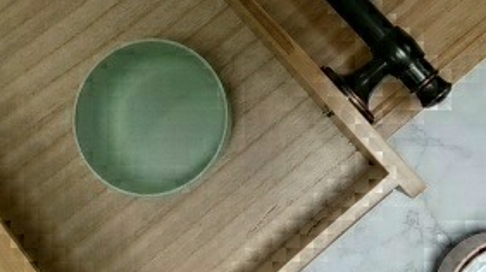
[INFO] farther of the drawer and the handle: the drawer
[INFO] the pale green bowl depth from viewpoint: 42 cm
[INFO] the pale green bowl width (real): 11 cm
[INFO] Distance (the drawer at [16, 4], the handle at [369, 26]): 30 cm
